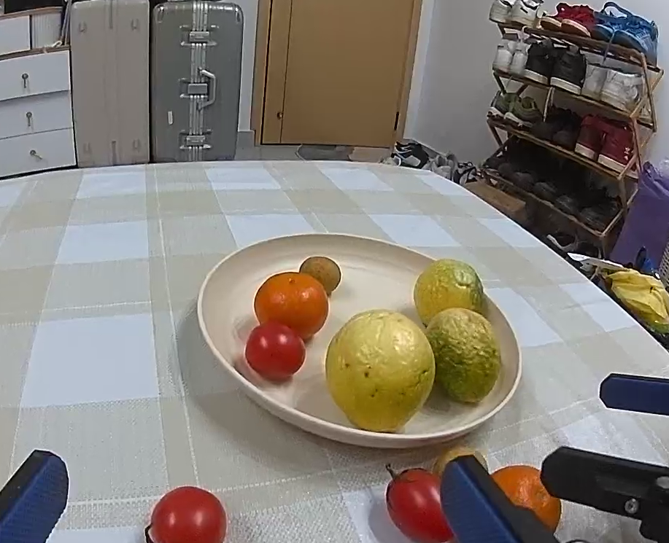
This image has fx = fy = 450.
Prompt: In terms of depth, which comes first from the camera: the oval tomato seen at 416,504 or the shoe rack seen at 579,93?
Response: The oval tomato.

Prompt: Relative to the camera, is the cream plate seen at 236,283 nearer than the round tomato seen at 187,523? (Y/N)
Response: N.

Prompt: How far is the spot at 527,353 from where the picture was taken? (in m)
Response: ~0.35 metres.

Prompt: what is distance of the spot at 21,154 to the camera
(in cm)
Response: ~157 centimetres.

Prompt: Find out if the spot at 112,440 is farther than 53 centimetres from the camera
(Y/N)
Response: N.

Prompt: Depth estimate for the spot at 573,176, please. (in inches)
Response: ~72 inches.

